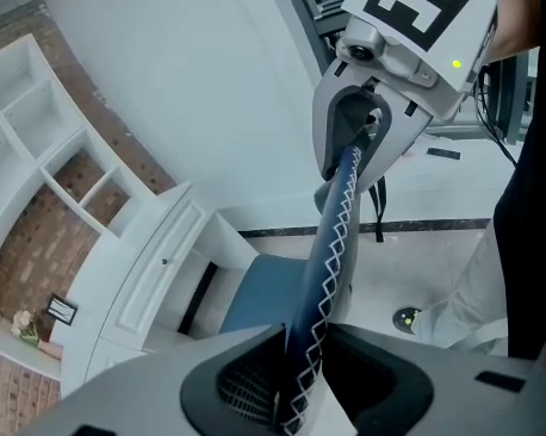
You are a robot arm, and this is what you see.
(1) Which is at less depth: the surface at x=169, y=334 or the surface at x=306, y=120?
Solution: The surface at x=306, y=120 sits closer.
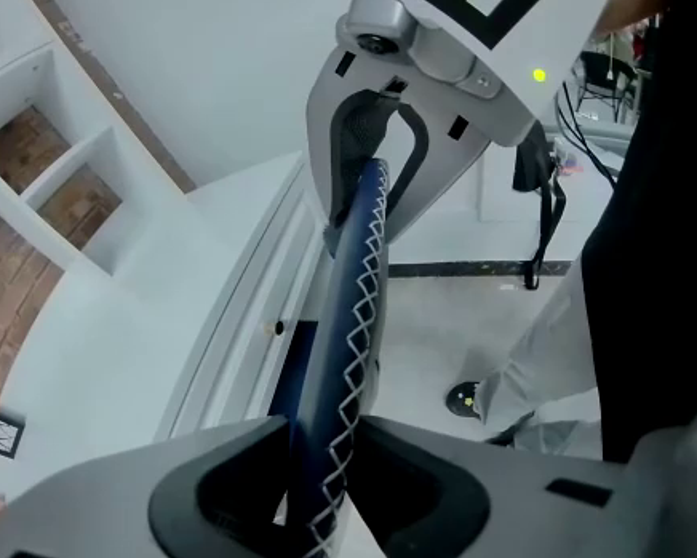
(2) Which is at less depth: the surface at x=123, y=368 or the surface at x=389, y=200?
Solution: The surface at x=389, y=200 sits closer.
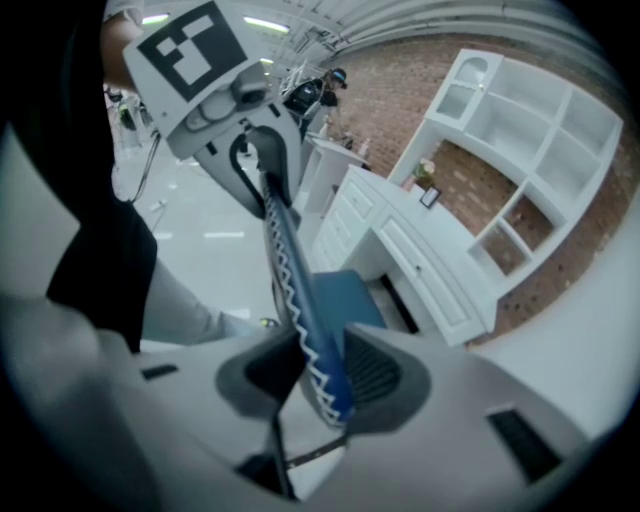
(3) Which is at less depth: the surface at x=346, y=113 or the surface at x=426, y=160?
Solution: The surface at x=426, y=160 sits closer.
